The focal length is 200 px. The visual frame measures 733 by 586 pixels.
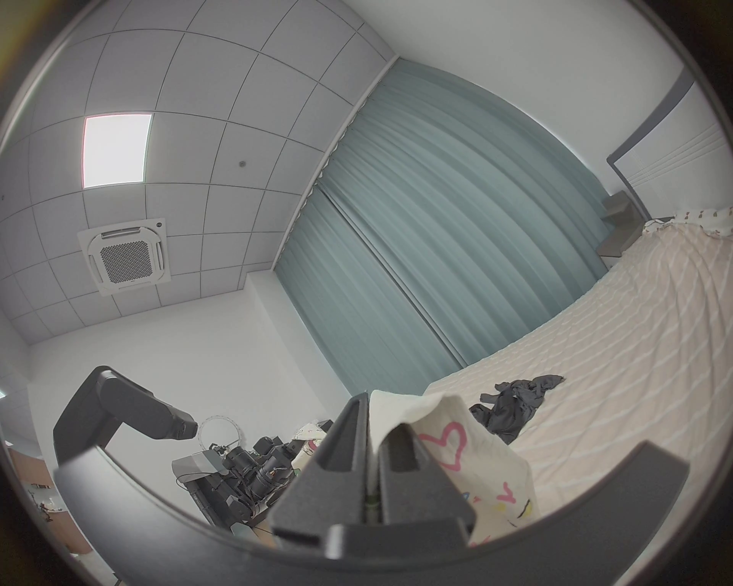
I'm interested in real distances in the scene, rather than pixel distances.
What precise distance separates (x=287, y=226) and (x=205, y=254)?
3.781 ft

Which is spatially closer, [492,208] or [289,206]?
[492,208]

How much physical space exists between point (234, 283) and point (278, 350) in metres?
1.30

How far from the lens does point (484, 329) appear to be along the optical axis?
4.619ft

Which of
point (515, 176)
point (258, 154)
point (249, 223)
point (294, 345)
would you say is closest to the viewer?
point (515, 176)

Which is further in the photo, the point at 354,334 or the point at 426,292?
the point at 354,334

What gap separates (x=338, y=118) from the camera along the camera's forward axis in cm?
165.4

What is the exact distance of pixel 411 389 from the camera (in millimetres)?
1925

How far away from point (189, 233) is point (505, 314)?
10.106 ft

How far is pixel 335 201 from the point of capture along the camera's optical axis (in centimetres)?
207.9

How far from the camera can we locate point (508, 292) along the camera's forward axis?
1.26 meters

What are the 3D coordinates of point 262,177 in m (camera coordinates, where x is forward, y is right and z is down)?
(1.751, -1.088, -1.211)

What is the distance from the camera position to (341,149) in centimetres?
189.5

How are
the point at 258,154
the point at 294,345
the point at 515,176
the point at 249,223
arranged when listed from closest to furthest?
1. the point at 515,176
2. the point at 258,154
3. the point at 249,223
4. the point at 294,345

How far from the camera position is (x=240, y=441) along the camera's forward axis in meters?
1.70

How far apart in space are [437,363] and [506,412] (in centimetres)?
124.0

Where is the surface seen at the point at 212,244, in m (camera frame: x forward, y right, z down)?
(1.964, -1.840, -0.580)

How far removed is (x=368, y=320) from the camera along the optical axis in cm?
210.0

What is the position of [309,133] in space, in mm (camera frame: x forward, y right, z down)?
(1644, -580, -1636)

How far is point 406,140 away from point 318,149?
3.303 ft

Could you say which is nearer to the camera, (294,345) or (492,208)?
(492,208)

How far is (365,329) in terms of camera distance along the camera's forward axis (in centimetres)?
213.9

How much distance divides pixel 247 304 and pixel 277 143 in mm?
2347
